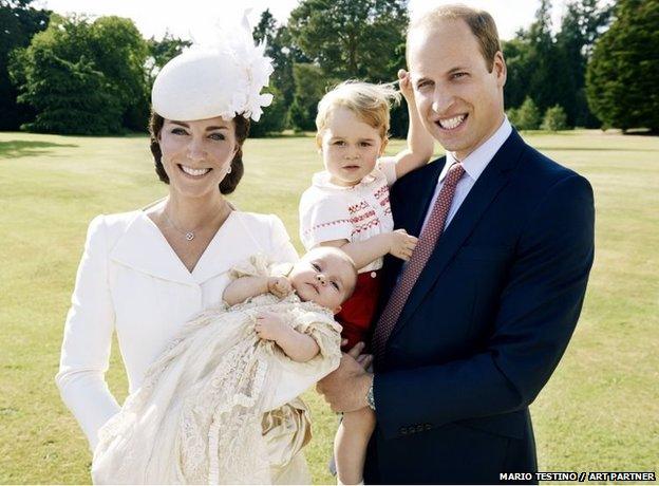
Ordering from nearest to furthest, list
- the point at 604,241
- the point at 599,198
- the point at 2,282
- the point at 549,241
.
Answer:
the point at 549,241 < the point at 2,282 < the point at 604,241 < the point at 599,198

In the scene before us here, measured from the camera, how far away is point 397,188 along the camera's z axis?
3.28 m

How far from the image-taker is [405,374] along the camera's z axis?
252cm

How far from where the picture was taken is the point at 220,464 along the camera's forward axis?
7.97 ft

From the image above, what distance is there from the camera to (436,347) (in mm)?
2578

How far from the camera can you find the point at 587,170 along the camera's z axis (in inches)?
969

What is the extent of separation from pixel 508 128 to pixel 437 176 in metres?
0.41

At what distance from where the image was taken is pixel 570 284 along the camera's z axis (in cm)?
233

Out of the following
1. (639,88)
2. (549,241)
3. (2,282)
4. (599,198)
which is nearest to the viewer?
(549,241)

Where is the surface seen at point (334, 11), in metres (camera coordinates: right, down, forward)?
(0.45, -22.08, 61.59)

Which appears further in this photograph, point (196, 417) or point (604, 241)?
point (604, 241)

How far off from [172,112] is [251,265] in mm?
726

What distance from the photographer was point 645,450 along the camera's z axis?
552 centimetres

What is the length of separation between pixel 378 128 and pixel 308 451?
312 cm

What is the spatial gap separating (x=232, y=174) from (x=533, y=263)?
1.60 meters

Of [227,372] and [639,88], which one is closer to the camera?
[227,372]

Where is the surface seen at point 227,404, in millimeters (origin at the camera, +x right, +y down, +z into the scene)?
(-381, 602, 2416)

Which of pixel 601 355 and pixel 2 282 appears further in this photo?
pixel 2 282

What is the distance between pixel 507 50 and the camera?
71.4m

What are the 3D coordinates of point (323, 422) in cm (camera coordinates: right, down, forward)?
(-5, 166, 598)

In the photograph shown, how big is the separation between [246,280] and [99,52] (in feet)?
213

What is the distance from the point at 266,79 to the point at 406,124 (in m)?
51.6

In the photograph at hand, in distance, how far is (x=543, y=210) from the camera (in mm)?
2375
